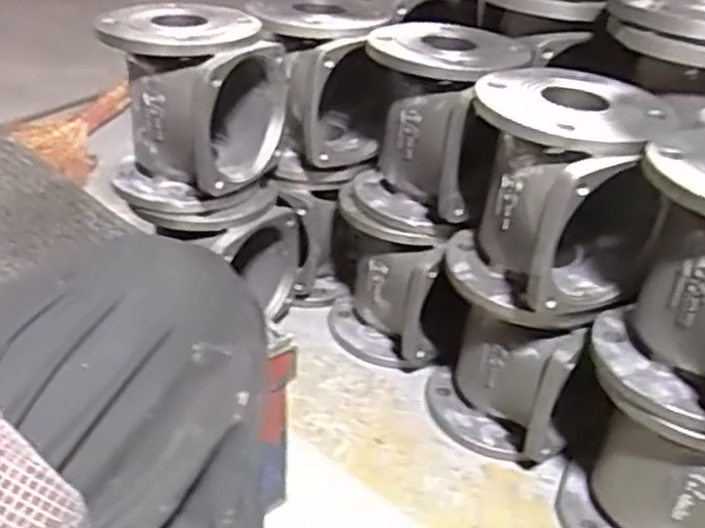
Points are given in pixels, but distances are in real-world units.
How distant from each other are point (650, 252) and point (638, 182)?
0.228 feet

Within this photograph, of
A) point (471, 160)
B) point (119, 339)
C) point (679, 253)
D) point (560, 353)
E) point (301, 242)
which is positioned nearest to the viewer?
point (119, 339)

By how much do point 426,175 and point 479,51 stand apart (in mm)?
145

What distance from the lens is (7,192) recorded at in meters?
0.925

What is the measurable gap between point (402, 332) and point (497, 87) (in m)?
0.346

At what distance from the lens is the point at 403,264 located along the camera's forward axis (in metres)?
0.923

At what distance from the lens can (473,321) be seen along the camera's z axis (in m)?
0.829

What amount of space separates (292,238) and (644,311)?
1.540ft

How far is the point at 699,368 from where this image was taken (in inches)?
24.91

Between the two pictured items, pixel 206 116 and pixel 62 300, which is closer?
pixel 62 300

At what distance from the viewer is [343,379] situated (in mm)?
966

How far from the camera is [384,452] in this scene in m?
0.861

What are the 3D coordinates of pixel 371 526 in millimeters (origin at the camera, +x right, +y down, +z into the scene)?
(19, 262, 777)

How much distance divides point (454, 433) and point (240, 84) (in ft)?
1.571

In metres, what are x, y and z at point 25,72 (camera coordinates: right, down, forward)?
(-0.815, -0.478, 1.926)

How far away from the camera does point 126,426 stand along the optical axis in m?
0.321

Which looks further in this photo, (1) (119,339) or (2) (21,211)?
(2) (21,211)

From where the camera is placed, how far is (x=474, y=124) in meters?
0.807

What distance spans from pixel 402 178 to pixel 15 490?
68.9 cm

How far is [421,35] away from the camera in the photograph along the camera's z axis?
89.0cm

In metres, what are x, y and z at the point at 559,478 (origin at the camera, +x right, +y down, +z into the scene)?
(0.224, 0.232, 0.843)

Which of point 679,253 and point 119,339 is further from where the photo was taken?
point 679,253

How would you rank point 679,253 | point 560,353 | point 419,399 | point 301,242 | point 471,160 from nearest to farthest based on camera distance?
point 679,253 → point 560,353 → point 471,160 → point 419,399 → point 301,242
